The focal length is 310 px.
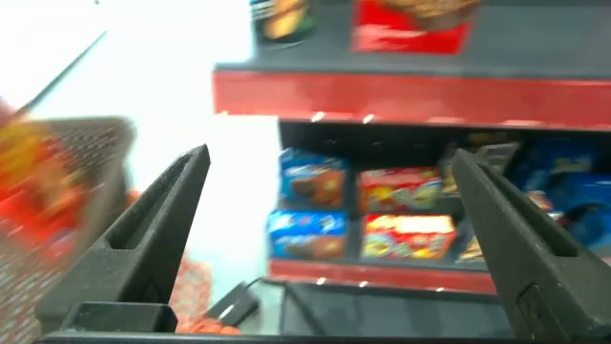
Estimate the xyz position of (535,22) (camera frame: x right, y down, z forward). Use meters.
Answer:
(0.235, -0.157, 0.312)

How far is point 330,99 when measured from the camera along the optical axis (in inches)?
10.52

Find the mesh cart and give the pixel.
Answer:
(91, 143)

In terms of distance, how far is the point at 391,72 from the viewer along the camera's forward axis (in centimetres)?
25.6

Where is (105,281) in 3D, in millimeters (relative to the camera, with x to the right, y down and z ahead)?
(-45, 24, 70)

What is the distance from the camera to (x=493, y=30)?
0.300 metres

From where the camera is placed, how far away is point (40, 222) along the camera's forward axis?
0.872 feet

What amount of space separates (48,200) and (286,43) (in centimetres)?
24.7

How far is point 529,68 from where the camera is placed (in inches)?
10.15

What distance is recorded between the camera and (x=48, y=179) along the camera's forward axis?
0.869ft

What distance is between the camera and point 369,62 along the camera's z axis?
0.260 metres

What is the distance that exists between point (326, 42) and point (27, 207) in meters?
0.287

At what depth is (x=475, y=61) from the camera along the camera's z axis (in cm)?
26.2

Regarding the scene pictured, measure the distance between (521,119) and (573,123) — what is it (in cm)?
4.6

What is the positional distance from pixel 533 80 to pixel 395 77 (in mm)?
114
